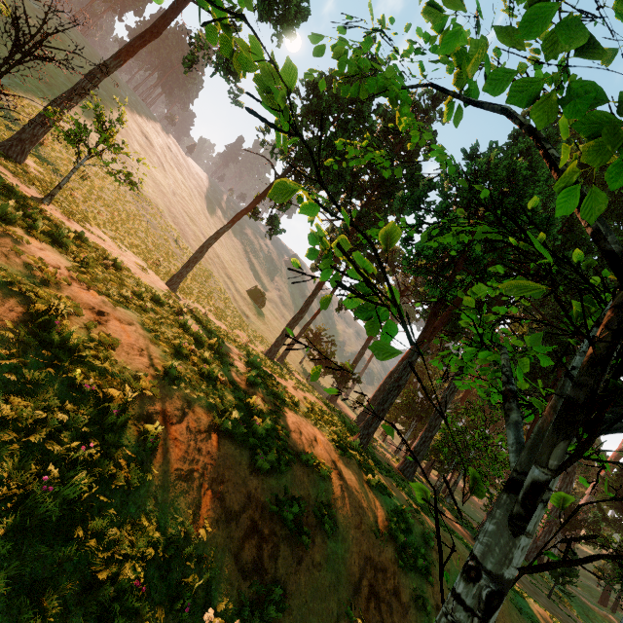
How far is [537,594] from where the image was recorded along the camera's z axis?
1836 centimetres

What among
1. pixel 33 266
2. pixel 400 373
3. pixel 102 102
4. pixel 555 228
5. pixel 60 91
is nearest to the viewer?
pixel 33 266

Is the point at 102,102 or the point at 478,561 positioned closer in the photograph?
the point at 478,561

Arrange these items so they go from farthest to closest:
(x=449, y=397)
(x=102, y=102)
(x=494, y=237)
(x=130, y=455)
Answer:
1. (x=102, y=102)
2. (x=449, y=397)
3. (x=130, y=455)
4. (x=494, y=237)

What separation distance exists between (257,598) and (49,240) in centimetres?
1023

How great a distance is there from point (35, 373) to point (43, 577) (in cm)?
273

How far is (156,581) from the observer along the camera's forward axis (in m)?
4.84

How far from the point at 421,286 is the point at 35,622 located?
42076mm

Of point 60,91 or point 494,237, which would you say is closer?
point 494,237

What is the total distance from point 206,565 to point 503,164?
1793 cm

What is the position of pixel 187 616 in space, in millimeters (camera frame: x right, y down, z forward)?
(-1905, 4684, 4781)

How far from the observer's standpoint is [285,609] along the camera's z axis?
6.21 m

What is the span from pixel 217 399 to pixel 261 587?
4.19 m

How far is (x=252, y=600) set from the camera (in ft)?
19.5

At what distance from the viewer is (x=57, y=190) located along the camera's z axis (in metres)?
13.5

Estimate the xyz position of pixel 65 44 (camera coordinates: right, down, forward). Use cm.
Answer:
(-3647, -3965, 4622)

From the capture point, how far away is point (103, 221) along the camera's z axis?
856 inches

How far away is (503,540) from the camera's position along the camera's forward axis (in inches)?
89.0

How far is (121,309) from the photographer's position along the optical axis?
28.3ft

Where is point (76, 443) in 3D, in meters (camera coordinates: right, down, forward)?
(-3.51, 1.97, 4.65)

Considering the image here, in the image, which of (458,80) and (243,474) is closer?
(458,80)

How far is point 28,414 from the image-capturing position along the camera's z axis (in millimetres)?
4426

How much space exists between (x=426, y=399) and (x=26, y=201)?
1696 inches
